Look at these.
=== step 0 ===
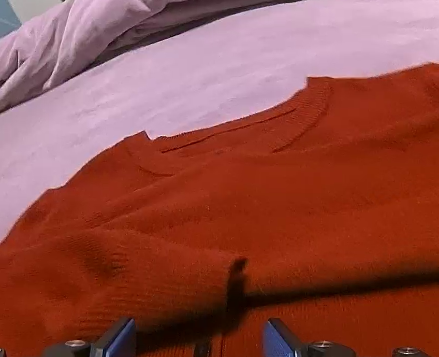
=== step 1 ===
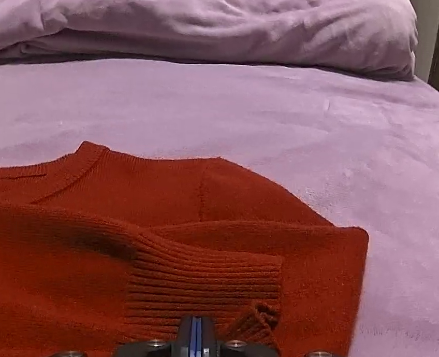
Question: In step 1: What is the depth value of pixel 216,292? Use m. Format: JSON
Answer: {"value_m": 0.159}

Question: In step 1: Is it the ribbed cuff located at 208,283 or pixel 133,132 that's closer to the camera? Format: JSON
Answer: {"value": "ribbed cuff located at 208,283"}

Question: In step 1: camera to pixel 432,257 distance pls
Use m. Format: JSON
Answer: {"value_m": 0.202}

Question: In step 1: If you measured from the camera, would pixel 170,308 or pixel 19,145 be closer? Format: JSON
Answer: {"value": "pixel 170,308"}

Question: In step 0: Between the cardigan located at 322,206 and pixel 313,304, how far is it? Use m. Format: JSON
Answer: {"value_m": 0.069}

